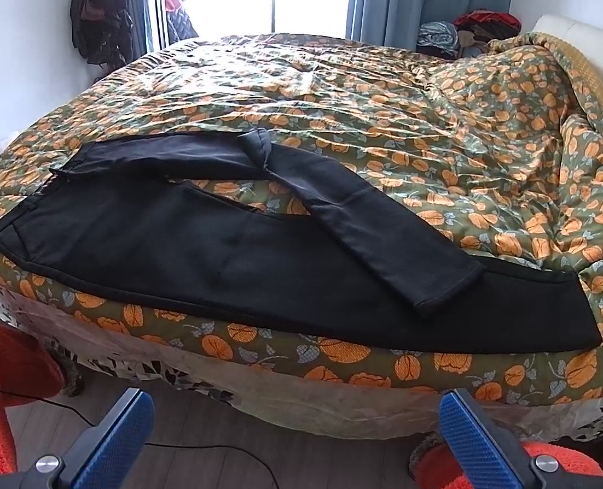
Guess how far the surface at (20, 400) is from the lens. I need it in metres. 0.443 metres
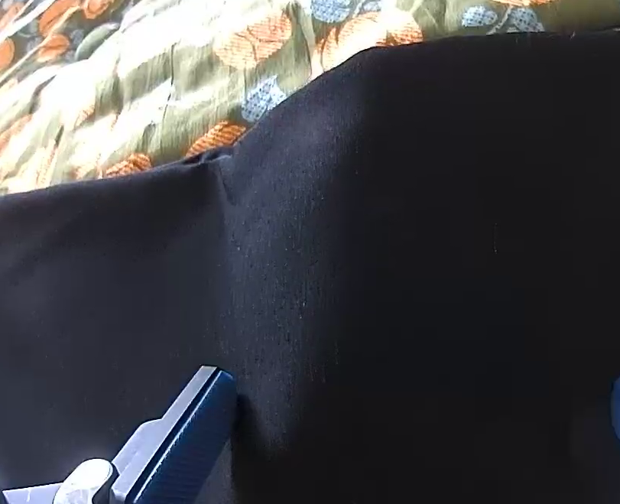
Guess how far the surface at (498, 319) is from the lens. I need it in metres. 0.108 metres
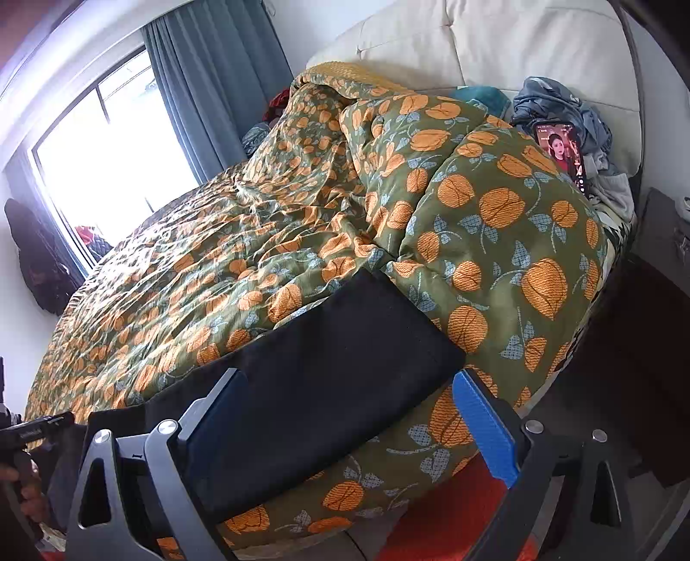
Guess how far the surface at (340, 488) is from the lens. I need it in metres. 0.147 metres
